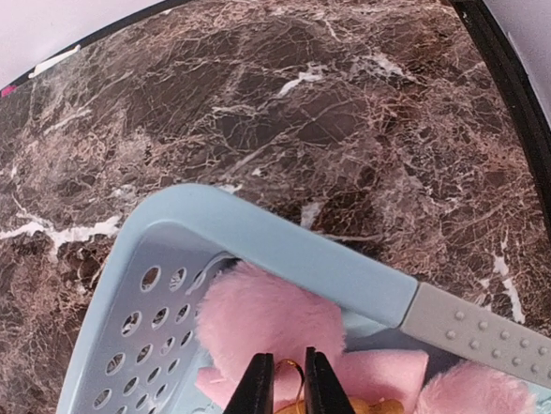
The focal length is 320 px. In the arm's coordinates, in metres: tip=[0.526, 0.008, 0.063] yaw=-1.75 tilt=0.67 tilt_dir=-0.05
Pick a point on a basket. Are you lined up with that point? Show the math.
Basket: at (139, 357)
Going straight down, the gripper lands at: (299, 337)
Gap right in the picture: about -0.049 m
Gap up in the picture: about 0.000 m
Picture right, in the arm's axes = (cos(yaw), sin(yaw)) = (cos(-1.75), sin(-1.75)) = (-0.178, -0.984)
Picture up, in the arm's axes = (-sin(yaw), cos(yaw)) = (0.984, -0.178)
Move = gap right * picture right + gap up * picture up = -0.049 * (-0.178, -0.984) + 0.000 * (0.984, -0.178) = (0.009, 0.048) m
New position = tip + move = (0.526, 0.008) + (0.009, 0.048) = (0.535, 0.056) m
Length of the move = sqrt(0.009^2 + 0.048^2) = 0.049 m
Lined up (within 0.02 m)? 0.049 >= 0.02, so no
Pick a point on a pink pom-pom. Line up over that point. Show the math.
Pink pom-pom: at (253, 312)
Going straight down, the gripper lands at: (299, 337)
Gap right in the picture: about -0.012 m
Gap up in the picture: about 0.017 m
Picture right, in the arm's axes = (cos(yaw), sin(yaw)) = (cos(-1.75), sin(-1.75)) = (-0.178, -0.984)
Picture up, in the arm's axes = (-sin(yaw), cos(yaw)) = (0.984, -0.178)
Move = gap right * picture right + gap up * picture up = -0.012 * (-0.178, -0.984) + 0.017 * (0.984, -0.178) = (0.019, 0.009) m
New position = tip + move = (0.526, 0.008) + (0.019, 0.009) = (0.545, 0.017) m
Length of the move = sqrt(0.019^2 + 0.009^2) = 0.021 m
Lined up already (within 0.02 m)? 0.021 >= 0.02, so no
